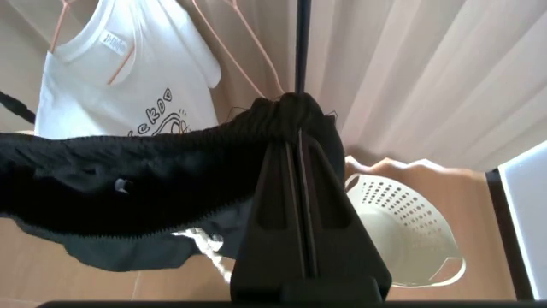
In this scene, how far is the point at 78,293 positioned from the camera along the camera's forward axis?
120.0cm

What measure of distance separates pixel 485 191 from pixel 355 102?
0.80 m

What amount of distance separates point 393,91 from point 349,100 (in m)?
0.16

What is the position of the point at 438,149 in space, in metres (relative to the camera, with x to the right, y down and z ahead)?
(0.730, -0.016, 1.202)

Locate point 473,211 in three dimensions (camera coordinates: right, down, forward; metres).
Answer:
(0.908, 0.263, 1.225)

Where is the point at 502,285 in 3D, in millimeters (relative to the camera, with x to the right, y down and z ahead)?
(914, 523, 1079)

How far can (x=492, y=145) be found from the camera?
110.4cm

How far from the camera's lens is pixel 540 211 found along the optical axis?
1.02 m

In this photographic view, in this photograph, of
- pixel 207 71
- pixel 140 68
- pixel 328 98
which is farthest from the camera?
pixel 328 98

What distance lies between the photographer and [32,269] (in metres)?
1.25

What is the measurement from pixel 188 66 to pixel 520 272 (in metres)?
1.41

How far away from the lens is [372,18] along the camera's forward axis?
2.332 feet

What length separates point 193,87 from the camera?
2.519ft

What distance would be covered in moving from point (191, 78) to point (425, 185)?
1.15 m

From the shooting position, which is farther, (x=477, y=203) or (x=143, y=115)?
(x=477, y=203)

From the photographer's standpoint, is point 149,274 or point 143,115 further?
point 149,274

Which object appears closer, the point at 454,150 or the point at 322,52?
the point at 322,52

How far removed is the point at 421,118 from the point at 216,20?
82.0cm

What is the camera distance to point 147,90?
60.7cm

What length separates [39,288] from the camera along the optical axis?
1216 mm

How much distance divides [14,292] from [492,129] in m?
2.09

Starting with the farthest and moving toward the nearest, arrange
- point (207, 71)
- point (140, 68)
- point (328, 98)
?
point (328, 98) → point (207, 71) → point (140, 68)

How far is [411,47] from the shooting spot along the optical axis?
78.1 cm
